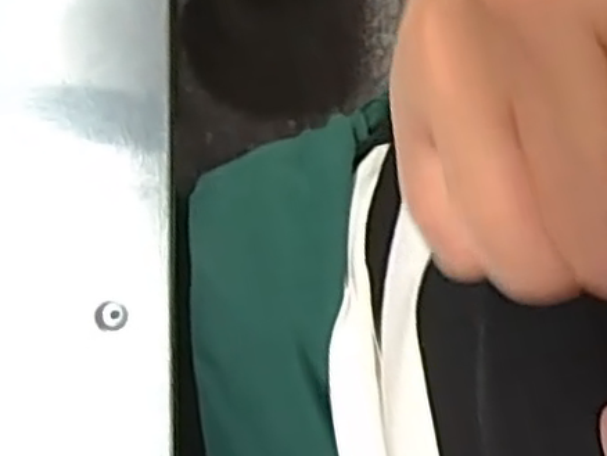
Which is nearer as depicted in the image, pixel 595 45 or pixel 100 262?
pixel 595 45

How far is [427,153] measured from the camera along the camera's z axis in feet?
0.516

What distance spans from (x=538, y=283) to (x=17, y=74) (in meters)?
0.344

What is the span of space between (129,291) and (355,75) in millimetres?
950

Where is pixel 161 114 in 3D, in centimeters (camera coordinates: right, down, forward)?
(-7.0, -5.6, 43.4)

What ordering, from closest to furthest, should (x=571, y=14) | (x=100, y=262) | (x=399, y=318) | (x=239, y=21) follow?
(x=571, y=14) < (x=399, y=318) < (x=100, y=262) < (x=239, y=21)

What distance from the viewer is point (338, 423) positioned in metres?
0.301

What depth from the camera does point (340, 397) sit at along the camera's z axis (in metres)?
0.302

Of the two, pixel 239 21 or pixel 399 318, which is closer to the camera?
pixel 399 318

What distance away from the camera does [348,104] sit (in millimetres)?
1282

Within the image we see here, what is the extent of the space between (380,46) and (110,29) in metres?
0.871

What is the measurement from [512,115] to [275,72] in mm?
1161

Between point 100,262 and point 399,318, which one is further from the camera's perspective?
point 100,262

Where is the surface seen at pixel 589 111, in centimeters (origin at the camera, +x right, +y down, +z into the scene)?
(4.1, -1.7, 13.4)

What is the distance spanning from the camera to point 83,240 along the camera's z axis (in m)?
0.413

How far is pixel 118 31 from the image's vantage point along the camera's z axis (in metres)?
0.454

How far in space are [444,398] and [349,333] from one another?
0.061 meters

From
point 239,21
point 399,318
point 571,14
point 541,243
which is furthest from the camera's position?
point 239,21

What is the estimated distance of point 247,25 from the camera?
1283 mm

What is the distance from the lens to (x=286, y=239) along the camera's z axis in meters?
0.380

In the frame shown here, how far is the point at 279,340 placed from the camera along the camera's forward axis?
38.2cm

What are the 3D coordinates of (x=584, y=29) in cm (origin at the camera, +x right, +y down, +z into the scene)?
(3.9, -2.8, 13.0)
